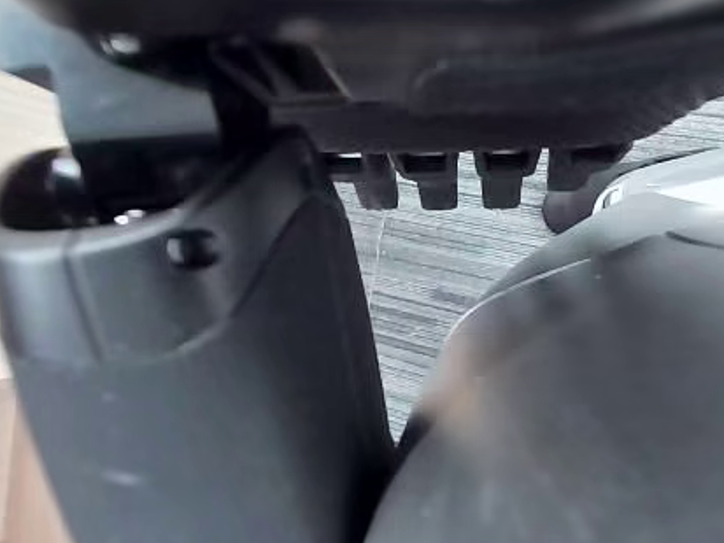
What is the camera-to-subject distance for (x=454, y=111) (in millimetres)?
65

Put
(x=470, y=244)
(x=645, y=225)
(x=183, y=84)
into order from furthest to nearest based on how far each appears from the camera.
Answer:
(x=470, y=244), (x=645, y=225), (x=183, y=84)

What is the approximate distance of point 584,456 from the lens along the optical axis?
0.190 feet

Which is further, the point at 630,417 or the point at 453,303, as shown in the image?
the point at 453,303

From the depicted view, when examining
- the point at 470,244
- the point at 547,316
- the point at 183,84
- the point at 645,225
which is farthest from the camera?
the point at 470,244

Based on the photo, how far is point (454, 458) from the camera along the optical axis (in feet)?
0.218

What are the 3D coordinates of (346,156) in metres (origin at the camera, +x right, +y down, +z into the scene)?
(-0.003, -0.020, 0.095)

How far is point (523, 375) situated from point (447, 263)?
562mm

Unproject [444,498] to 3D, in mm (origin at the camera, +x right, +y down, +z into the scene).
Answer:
(10, 27, 62)

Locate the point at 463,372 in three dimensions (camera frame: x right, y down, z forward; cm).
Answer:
(1.6, 1.6, 8.2)

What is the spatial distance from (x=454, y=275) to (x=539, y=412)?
1.866 feet

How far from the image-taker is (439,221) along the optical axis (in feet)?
2.085

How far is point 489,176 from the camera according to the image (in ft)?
0.356

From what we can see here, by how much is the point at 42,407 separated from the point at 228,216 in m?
0.025

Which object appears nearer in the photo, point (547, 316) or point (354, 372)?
point (354, 372)

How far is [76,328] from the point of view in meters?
0.050

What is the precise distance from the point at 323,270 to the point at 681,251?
0.081 m

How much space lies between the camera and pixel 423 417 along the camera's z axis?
78mm

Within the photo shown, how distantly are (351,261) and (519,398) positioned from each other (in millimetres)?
30

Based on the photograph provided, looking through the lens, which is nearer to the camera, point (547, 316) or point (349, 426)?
point (349, 426)

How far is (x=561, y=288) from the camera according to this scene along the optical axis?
0.099m

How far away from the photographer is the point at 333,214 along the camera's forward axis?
65 mm

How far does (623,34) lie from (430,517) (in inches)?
2.23
